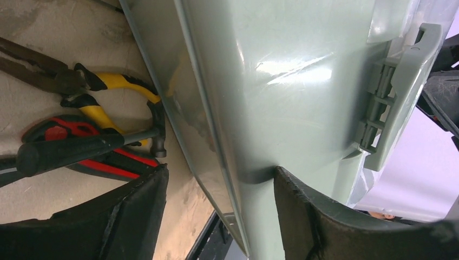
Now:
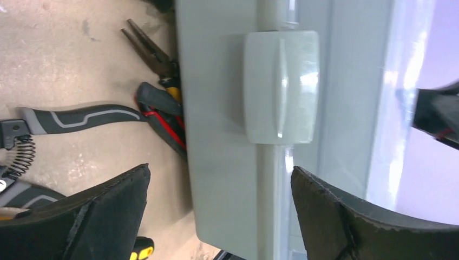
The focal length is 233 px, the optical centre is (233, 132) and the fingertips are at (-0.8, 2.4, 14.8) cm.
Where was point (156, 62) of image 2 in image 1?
[43, 78]
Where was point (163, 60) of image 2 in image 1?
[58, 71]
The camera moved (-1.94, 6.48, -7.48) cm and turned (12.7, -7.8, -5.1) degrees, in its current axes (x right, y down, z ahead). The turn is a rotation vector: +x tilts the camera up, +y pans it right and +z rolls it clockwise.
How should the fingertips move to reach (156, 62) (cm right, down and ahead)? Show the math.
Same point in image 1: (43, 78)
Lens distortion: small
Without the rotation = (43, 78) rotated by (-12.7, 7.8, 5.1) degrees = (98, 120)
Disparity in x = 98 - 156 = -58 px
Pixels from centre = 98 - 233 = -135 px
Depth = (focal length * move right - pixels from centre * move ahead) / disparity = (233 * (-1.94) - (-135) * (-7.48)) / (-58) = (-452.02 - 1009.8) / (-58) = -1461.82 / (-58) = 25.2 cm
Right of the camera = (x - centre x) * depth / focal length = (156 - 233) * 25.2 / 233 = -8.3 cm
Down from the camera = (y - centre y) * depth / focal length = (62 - 132) * 25.2 / 233 = -7.6 cm
From the fingertips = (right, down, depth) - fingertips = (-8.3, -7.6, 25.2) - (-0.8, 2.4, 14.8) = (-7.5, -10.0, 10.4) cm
Would closing now pinch that exact spot? no
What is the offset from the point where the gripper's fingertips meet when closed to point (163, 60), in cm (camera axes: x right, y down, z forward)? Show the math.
Same point in image 1: (58, 71)
Lens distortion: small
Without the rotation = (58, 71) rotated by (-12.7, 7.8, 5.1) degrees = (111, 115)
Disparity in y = 115 - 60 = 55 px
Pixels from centre = 115 - 132 = -17 px
Depth = (focal length * move down - pixels from centre * move ahead) / disparity = (233 * 6.48 - (-17) * (-7.48)) / 55 = (1509.84 - 127.16) / 55 = 1382.68 / 55 = 25.1 cm
Right of the camera = (x - centre x) * depth / focal length = (163 - 233) * 25.1 / 233 = -7.5 cm
Down from the camera = (y - centre y) * depth / focal length = (60 - 132) * 25.1 / 233 = -7.8 cm
From the fingertips = (right, down, depth) - fingertips = (-7.5, -7.8, 25.1) - (-0.8, 2.4, 14.8) = (-6.7, -10.2, 10.3) cm
Would closing now pinch that exact spot? no
